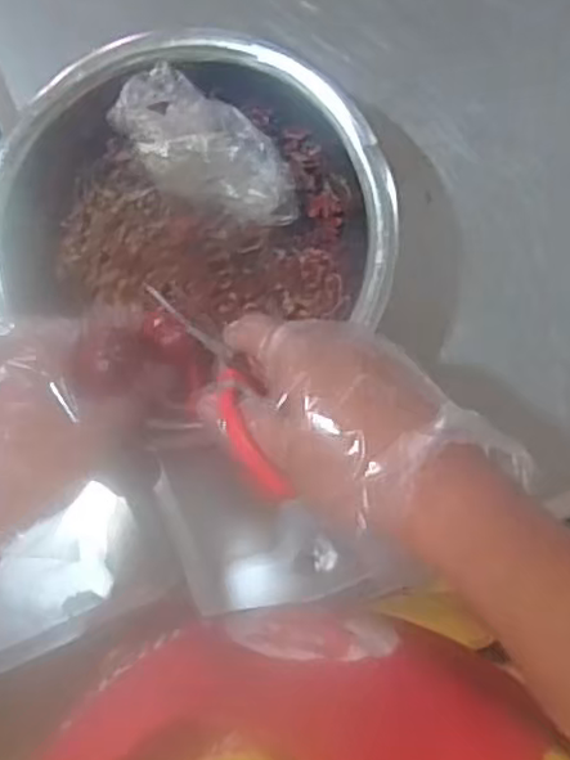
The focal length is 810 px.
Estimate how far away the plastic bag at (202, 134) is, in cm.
56.9
